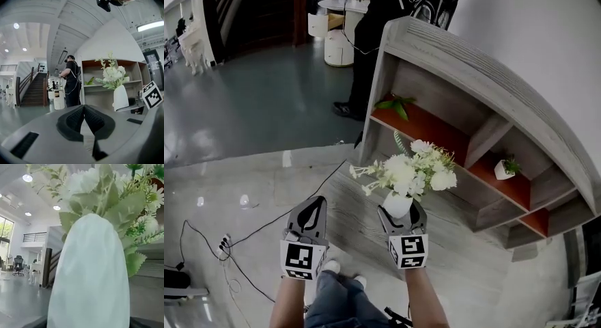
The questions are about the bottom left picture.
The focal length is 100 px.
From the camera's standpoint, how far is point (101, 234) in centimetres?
6.8

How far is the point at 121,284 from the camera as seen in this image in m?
0.055

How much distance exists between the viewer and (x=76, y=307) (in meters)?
0.047

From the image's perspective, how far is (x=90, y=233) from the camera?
0.069 meters

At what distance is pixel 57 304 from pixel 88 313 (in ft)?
0.068

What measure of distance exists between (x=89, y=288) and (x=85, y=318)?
0.018m

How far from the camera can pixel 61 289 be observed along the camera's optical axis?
0.185 feet

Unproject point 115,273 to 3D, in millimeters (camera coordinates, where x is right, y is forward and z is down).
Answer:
(21, 57, 17)

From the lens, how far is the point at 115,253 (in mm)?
63

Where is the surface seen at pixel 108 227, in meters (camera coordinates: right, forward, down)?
(0.019, 0.072, -0.014)

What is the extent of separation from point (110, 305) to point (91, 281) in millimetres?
19

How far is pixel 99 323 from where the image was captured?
0.042 meters

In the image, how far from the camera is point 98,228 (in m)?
0.071

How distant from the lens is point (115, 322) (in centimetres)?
4.3

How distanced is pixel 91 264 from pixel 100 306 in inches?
1.02

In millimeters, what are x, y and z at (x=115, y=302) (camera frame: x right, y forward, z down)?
(20, 48, 33)
